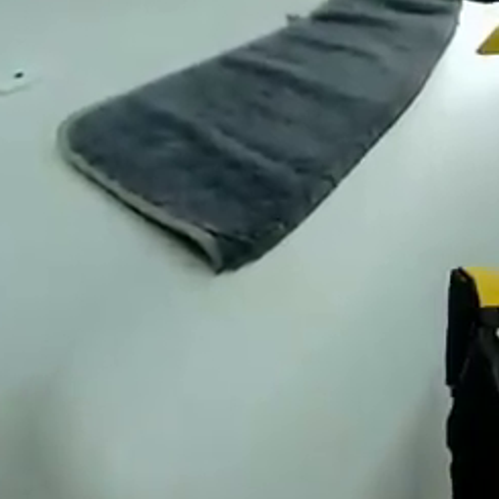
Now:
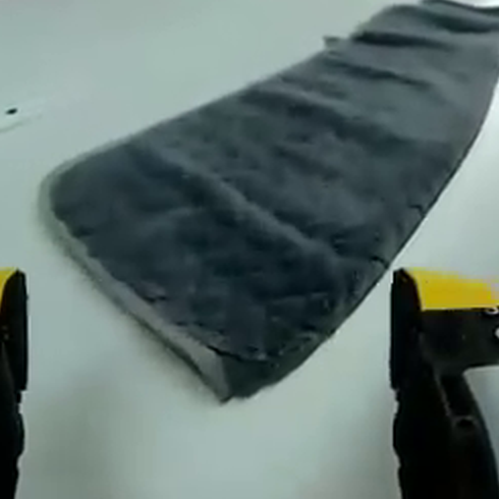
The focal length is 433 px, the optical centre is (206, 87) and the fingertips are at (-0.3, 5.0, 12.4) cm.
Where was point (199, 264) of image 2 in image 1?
[192, 179]
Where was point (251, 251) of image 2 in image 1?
[230, 169]
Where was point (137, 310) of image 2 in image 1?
[149, 211]
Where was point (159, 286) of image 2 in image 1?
[164, 194]
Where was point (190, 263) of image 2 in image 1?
[184, 179]
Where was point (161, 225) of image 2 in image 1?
[160, 154]
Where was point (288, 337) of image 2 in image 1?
[262, 224]
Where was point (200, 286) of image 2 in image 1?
[194, 193]
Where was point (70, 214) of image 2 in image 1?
[86, 149]
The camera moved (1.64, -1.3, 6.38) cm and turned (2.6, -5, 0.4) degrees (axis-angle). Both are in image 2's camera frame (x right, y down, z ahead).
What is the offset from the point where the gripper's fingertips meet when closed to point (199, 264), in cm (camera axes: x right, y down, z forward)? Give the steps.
In image 1: (192, 179)
Lens distortion: too large to triangulate
Estimated depth ≈ 17.6 cm
Right of the camera ≈ -0.3 cm
Down from the camera ≈ 7.7 cm
From the fingertips = (right, down, depth) - fingertips = (-0.3, 7.7, 17.6) - (-0.3, 5.0, 12.4) = (0.0, 2.7, 5.2) cm
Would the fingertips close on that exact spot? no
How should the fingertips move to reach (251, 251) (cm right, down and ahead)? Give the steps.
In image 1: (230, 169)
Lens distortion: too large to triangulate
Estimated depth ≈ 18.2 cm
Right of the camera ≈ 2.0 cm
Down from the camera ≈ 7.3 cm
From the fingertips = (right, down, depth) - fingertips = (2.0, 7.3, 18.2) - (-0.3, 5.0, 12.4) = (2.3, 2.3, 5.8) cm
Would the fingertips close on that exact spot? no
